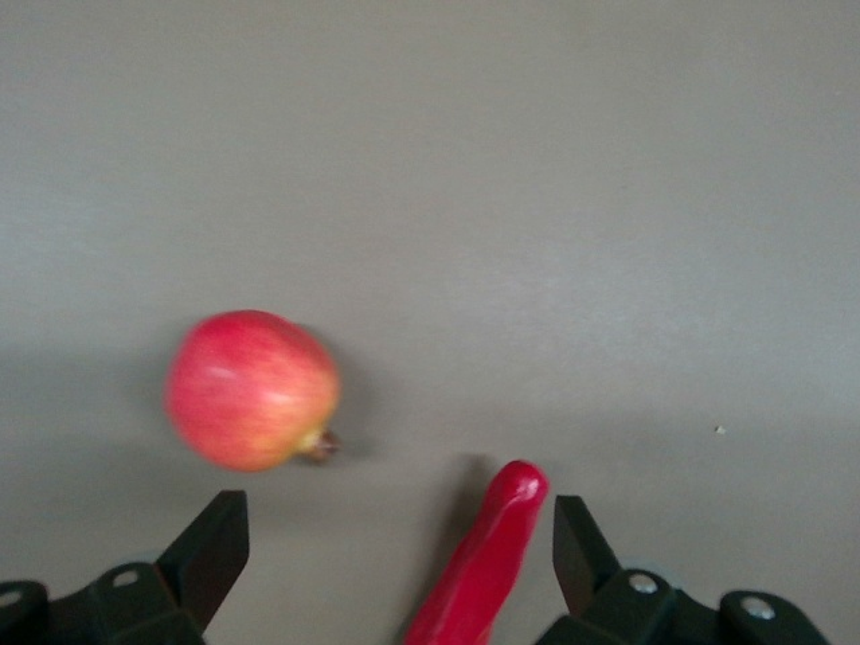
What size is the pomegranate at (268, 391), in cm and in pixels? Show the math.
Actual span ≈ 7.7 cm
Edges: (165, 391), (339, 391)
Span in pixels = 339 − 165 = 174 px
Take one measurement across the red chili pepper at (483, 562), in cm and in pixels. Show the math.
Actual span ≈ 3.4 cm
Edges: (457, 547), (515, 580)
Span in pixels = √((515 − 457)² + (580 − 547)²) = 67 px
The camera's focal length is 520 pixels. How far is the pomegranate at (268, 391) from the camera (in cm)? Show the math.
Depth = focal length × actual span ÷ span in pixels = 520 × 7.7 ÷ 174 = 23.0 cm
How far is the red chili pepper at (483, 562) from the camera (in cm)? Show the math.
Depth = focal length × actual span ÷ span in pixels = 520 × 3.4 ÷ 67 = 26.4 cm
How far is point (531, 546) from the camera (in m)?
0.311
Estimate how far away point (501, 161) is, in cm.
31.6
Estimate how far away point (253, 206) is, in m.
0.290
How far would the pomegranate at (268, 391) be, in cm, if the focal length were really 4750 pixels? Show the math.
Depth = focal length × actual span ÷ span in pixels = 4750 × 7.7 ÷ 174 = 210.2 cm
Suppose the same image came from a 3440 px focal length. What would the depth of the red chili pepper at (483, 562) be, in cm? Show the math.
Depth = focal length × actual span ÷ span in pixels = 3440 × 3.4 ÷ 67 = 174.6 cm
